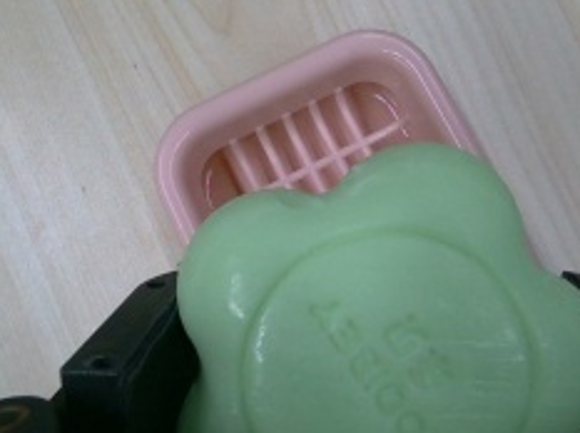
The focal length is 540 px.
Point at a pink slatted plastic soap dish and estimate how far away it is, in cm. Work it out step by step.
Pixel: (297, 135)
Opposite edges: (157, 176), (441, 85)
Span in pixels = sqrt((441 - 157)^2 + (176 - 85)^2) = 298 px
Real span ≈ 8.1 cm
Depth = focal length * real span / span in pixels = 540 * 8.1 / 298 = 14.7 cm
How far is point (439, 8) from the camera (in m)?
0.18
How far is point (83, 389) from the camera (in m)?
0.07
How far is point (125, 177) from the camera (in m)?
0.18
